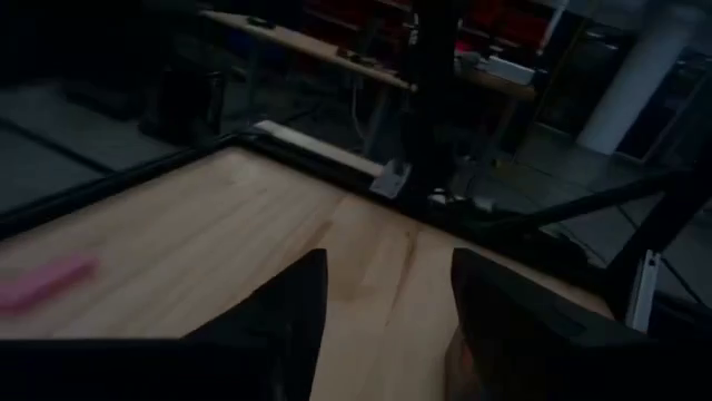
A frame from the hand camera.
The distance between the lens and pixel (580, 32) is 410.0 cm.
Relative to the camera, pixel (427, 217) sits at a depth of 65.2 cm.
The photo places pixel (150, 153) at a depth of 227.6 cm.
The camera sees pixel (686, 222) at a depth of 52.2 cm.
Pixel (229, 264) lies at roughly 42.5 cm from the camera.
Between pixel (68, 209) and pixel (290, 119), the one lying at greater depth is pixel (290, 119).
